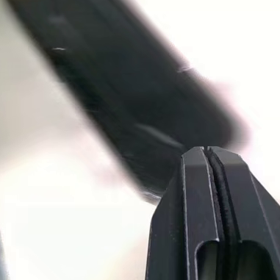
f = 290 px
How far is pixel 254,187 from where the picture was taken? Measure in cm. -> 6.7cm, roughly.
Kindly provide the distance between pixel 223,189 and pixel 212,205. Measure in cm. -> Somewhere around 0.6cm.
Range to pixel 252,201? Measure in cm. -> Somewhere near 6.3cm.
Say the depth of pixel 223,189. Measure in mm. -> It's 67mm away.
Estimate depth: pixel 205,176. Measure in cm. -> Looks like 7.2cm.
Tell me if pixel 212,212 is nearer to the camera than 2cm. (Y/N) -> N.
